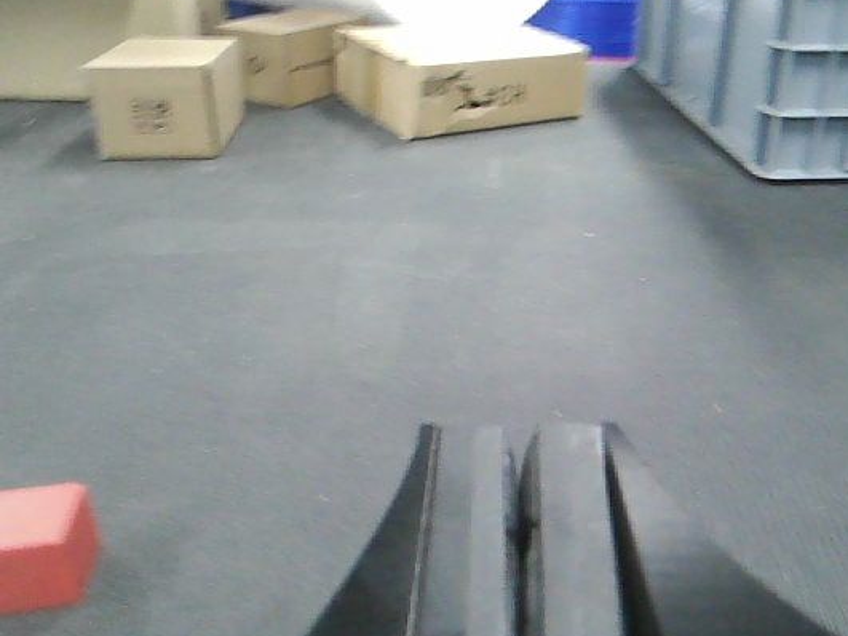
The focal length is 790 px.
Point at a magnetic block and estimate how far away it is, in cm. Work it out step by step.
Location: (48, 521)
Opposite edges: (50, 486), (50, 606)
Size in the image = 606 - 486 = 120 px
True size ~ 4.7 cm
Depth = focal length * true size / size in the image = 790 * 4.7 / 120 = 30.9 cm
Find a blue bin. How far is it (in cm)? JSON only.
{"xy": [594, 8], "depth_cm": 153.2}
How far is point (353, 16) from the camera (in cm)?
107.9
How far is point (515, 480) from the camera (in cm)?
9.6
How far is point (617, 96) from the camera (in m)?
1.088
